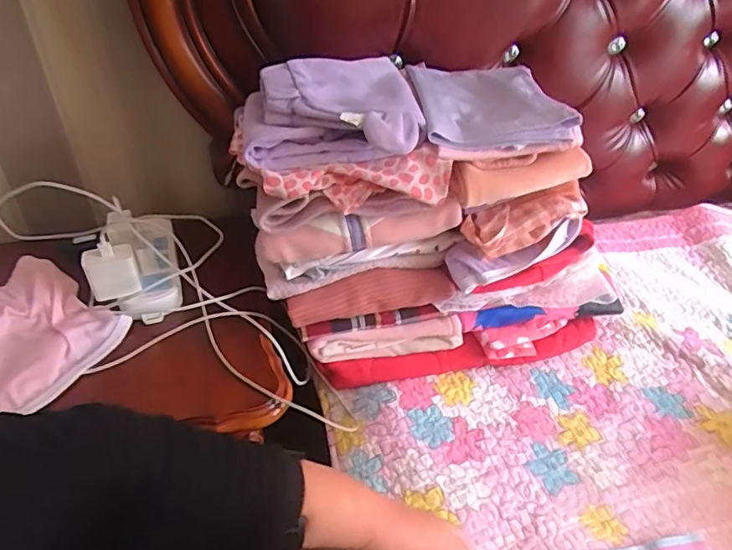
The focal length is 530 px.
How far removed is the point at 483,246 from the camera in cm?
58.6

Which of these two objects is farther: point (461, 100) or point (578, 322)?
point (578, 322)

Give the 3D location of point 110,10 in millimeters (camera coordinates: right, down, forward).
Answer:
(-287, -298, 596)

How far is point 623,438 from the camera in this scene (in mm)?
625

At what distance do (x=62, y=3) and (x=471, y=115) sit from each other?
20.59 inches

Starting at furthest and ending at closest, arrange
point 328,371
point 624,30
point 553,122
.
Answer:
point 624,30
point 328,371
point 553,122

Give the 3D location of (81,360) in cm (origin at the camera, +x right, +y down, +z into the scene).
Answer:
(-30.6, 9.2, 56.8)

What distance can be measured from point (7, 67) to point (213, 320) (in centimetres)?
45.3

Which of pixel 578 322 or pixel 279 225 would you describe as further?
pixel 578 322

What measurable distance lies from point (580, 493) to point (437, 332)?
234 millimetres

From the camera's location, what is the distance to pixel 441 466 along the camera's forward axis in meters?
0.580

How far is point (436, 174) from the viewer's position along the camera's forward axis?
53.8 centimetres

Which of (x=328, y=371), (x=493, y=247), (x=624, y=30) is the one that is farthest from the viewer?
(x=624, y=30)

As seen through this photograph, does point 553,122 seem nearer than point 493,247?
Yes

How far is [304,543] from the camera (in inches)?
15.87

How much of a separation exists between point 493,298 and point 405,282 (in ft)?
0.395

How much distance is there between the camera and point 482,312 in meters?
0.661

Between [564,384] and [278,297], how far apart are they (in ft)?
1.241

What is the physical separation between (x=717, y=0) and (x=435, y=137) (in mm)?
554

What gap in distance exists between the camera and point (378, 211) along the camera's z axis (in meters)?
0.568

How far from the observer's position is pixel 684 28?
30.28 inches

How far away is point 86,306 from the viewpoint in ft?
2.017

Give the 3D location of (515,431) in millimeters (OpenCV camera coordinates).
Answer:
(176, 184, 623)
